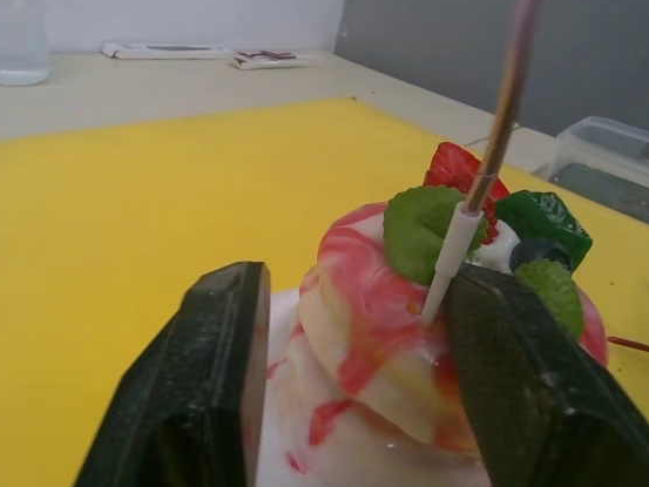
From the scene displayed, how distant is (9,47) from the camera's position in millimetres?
421

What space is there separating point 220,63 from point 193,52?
0.039 m

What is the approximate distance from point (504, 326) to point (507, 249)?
1.33 inches

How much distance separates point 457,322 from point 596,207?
1.175ft

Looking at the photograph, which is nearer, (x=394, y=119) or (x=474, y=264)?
(x=474, y=264)

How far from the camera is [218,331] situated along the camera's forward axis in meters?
0.066

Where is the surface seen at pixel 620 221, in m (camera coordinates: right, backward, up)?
(0.231, -0.368, 0.017)

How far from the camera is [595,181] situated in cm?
40.2

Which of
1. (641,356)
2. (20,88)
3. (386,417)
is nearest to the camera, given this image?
(386,417)

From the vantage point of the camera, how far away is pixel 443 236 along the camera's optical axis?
0.095m

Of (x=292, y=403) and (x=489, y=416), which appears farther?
(x=292, y=403)

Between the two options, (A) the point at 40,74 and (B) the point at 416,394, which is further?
(A) the point at 40,74

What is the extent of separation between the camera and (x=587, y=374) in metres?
0.062

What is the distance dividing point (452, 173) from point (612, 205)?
13.89 inches

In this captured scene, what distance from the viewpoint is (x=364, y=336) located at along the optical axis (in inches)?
3.74

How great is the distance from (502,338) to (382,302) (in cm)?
2.9

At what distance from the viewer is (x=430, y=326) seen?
0.304 ft

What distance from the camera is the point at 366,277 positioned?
3.88 inches

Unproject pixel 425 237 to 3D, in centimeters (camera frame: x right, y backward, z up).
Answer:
(2.0, -9.4, 0.1)

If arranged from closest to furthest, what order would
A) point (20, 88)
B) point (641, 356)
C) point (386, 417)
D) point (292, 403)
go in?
point (386, 417)
point (292, 403)
point (641, 356)
point (20, 88)

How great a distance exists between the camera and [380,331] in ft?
0.304

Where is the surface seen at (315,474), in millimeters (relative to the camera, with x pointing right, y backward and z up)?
(-2, -117, -59)
